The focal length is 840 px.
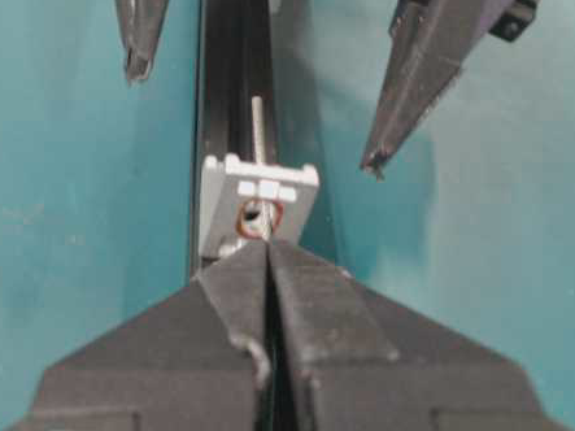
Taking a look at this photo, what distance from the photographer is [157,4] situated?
0.633 ft

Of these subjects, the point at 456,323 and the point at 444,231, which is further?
the point at 444,231

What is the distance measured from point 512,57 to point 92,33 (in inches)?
6.53

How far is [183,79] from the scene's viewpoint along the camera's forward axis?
278 mm

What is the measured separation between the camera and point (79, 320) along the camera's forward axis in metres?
0.206

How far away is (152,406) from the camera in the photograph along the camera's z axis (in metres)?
0.076

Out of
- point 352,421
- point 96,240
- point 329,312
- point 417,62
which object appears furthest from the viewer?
point 96,240

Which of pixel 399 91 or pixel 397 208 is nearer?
pixel 399 91

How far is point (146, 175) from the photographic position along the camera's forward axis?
245 millimetres

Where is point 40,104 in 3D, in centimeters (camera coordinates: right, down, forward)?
(-7.5, -3.4, 25.3)

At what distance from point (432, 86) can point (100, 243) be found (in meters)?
0.095

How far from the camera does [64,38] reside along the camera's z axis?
0.907 feet

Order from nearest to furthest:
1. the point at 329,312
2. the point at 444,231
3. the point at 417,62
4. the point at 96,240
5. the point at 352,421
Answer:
the point at 352,421
the point at 329,312
the point at 417,62
the point at 96,240
the point at 444,231

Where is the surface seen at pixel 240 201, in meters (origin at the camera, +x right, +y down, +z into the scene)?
(-0.009, -0.003, 0.169)

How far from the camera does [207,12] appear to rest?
0.245 m

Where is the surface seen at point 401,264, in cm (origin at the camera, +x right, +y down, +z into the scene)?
(3.3, 1.4, 24.9)

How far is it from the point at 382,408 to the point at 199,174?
0.440ft

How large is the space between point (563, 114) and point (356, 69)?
0.269 feet

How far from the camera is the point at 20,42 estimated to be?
26.9cm

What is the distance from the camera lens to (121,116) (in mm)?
259

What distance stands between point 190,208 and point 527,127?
0.142 metres

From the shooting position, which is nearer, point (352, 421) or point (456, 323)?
point (352, 421)
